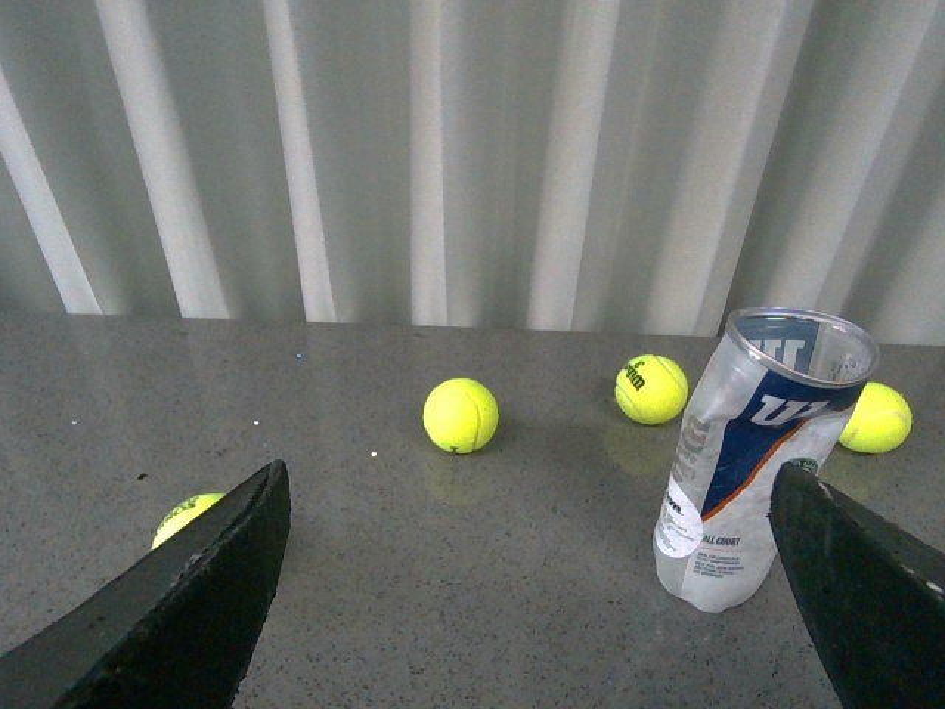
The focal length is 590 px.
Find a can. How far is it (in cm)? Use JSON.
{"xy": [753, 460], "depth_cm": 33.9}
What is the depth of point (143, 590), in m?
0.068
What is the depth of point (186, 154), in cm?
64.4
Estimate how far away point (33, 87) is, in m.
0.618
